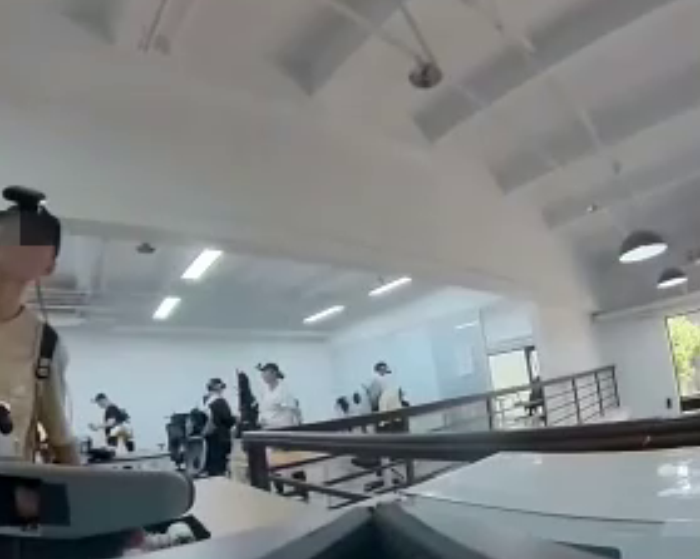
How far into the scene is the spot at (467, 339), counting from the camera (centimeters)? 474.3 cm
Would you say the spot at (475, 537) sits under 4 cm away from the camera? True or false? false
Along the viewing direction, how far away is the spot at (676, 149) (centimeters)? 351.8 cm
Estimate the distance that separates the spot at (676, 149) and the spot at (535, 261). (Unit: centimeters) 225.9 cm
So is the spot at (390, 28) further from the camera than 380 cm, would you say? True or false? false
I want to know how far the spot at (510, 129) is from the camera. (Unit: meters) 3.763 m
